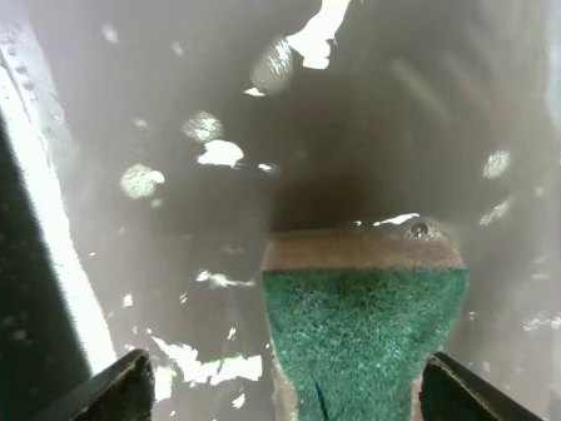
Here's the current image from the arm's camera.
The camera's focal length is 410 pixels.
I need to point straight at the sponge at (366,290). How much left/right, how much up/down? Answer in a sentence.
You point straight at the sponge at (366,290) after moving 0.8 in to the right and 0.6 in up.
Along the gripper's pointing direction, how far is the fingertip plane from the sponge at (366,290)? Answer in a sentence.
The fingertips would come level with the sponge at (366,290) after a forward move of 0.5 in.
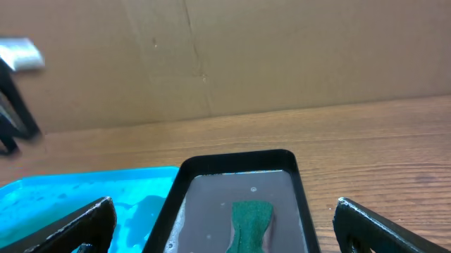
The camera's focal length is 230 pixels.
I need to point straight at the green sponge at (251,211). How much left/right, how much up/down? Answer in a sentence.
You point straight at the green sponge at (251,211) after moving 1.3 in to the right and 5.8 in down.
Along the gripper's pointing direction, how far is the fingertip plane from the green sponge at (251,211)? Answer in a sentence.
The fingertips would come level with the green sponge at (251,211) after a forward move of 5.7 in.
